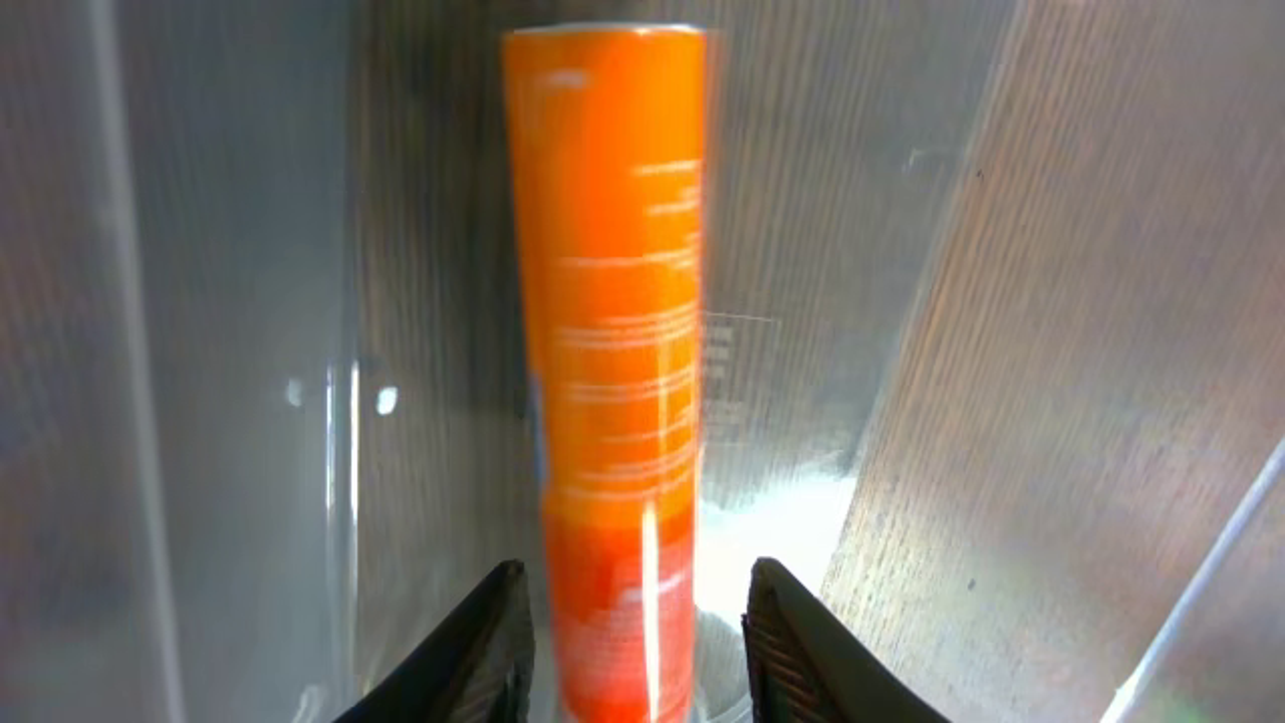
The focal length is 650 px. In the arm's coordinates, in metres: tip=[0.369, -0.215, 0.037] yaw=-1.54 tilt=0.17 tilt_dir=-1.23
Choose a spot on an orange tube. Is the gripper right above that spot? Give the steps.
Orange tube: at (605, 81)
Spot straight below the gripper: (603, 429)
Offset right in the picture ≈ -0.003 m
Offset up in the picture ≈ 0.069 m
Picture right, in the arm's axes = (cos(yaw), sin(yaw)) = (cos(-1.54), sin(-1.54)) = (0.031, -1.000)
Picture up, in the arm's axes = (-sin(yaw), cos(yaw)) = (1.000, 0.031)
Move = offset right * picture right + offset up * picture up = -0.003 * (0.031, -1.000) + 0.069 * (1.000, 0.031) = (0.069, 0.005) m
Goal = tip + move = (0.369, -0.215) + (0.069, 0.005) = (0.438, -0.210) m
Length of the move = sqrt(0.069^2 + 0.005^2) = 0.069 m
Lined up (within 0.02 m)? 0.069 >= 0.02, so no
